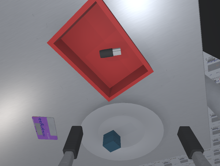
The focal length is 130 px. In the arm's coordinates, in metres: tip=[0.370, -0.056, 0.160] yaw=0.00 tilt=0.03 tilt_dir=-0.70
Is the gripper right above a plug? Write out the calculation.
Plug: pixel (110, 52)
Spot straight below the gripper: (120, 57)
Offset right in the image ≈ -0.020 m
Offset up in the image ≈ 0.014 m
Image right, in the arm's axes = (cos(yaw), sin(yaw)) = (cos(0.00), sin(0.00)) = (1.000, 0.000)
Image up, in the arm's axes = (-sin(yaw), cos(yaw)) = (0.000, 1.000)
Move = offset right × image right + offset up × image up = -0.020 × (1.000, 0.000) + 0.014 × (0.000, 1.000) = (-0.020, 0.014) m
New position = tip + move = (0.370, -0.056) + (-0.020, 0.014) = (0.350, -0.042) m
Length of the move = √((-0.020)² + 0.014²) = 0.024 m
Lined up (within 0.02 m)? 0.024 ≥ 0.02, so no
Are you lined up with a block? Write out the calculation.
Block: pixel (111, 141)
Spot straight below the gripper: (120, 57)
Offset right in the image ≈ -0.021 m
Offset up in the image ≈ -0.206 m
Image right, in the arm's axes = (cos(yaw), sin(yaw)) = (cos(0.00), sin(0.00)) = (1.000, 0.000)
Image up, in the arm's axes = (-sin(yaw), cos(yaw)) = (0.000, 1.000)
Move = offset right × image right + offset up × image up = -0.021 × (1.000, 0.000) + (-0.206) × (0.000, 1.000) = (-0.021, -0.206) m
New position = tip + move = (0.370, -0.056) + (-0.021, -0.206) = (0.349, -0.262) m
Length of the move = √((-0.021)² + (-0.206)²) = 0.207 m
Lined up (within 0.02 m)? 0.207 ≥ 0.02, so no
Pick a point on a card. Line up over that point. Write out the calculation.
Card: pixel (45, 127)
Spot straight below the gripper: (120, 57)
Offset right in the image ≈ -0.199 m
Offset up in the image ≈ -0.195 m
Image right, in the arm's axes = (cos(yaw), sin(yaw)) = (cos(0.00), sin(0.00)) = (1.000, 0.000)
Image up, in the arm's axes = (-sin(yaw), cos(yaw)) = (0.000, 1.000)
Move = offset right × image right + offset up × image up = -0.199 × (1.000, 0.000) + (-0.195) × (0.000, 1.000) = (-0.199, -0.195) m
New position = tip + move = (0.370, -0.056) + (-0.199, -0.195) = (0.171, -0.251) m
Length of the move = √((-0.199)² + (-0.195)²) = 0.279 m
Lined up before moving (within 0.02 m)? 0.279 ≥ 0.02, so no
